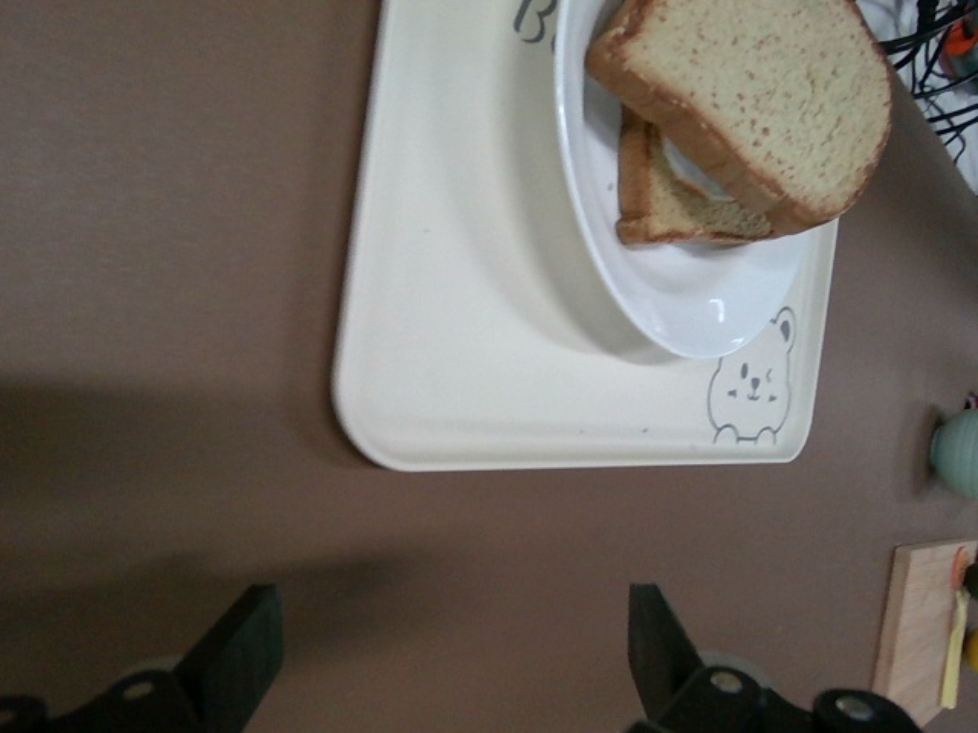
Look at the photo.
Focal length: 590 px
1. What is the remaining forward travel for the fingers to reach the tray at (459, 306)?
3.2 in
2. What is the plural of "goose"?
Geese
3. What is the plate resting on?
The white plate is resting on a cream tray.
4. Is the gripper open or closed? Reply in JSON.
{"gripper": "open"}
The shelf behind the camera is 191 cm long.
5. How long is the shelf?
191 cm
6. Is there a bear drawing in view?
Yes, a simple bear face is drawn near a corner of the tray.
